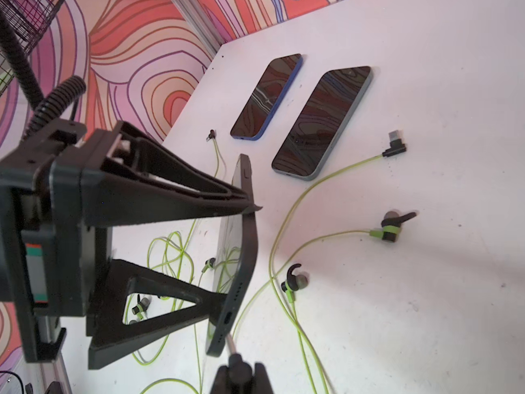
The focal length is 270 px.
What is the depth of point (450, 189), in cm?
22.3
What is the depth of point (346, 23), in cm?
41.0
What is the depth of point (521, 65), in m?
0.233
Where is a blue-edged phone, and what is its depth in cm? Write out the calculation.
Location: (280, 73)
Opposite edges: (242, 139), (290, 55)
Size in pixels = √((290 - 242)² + (139 - 55)²) = 97 px
Real size ≈ 15.4 cm
Depth = focal length · real size / size in pixels = 270 · 15.4 / 97 = 42.9 cm
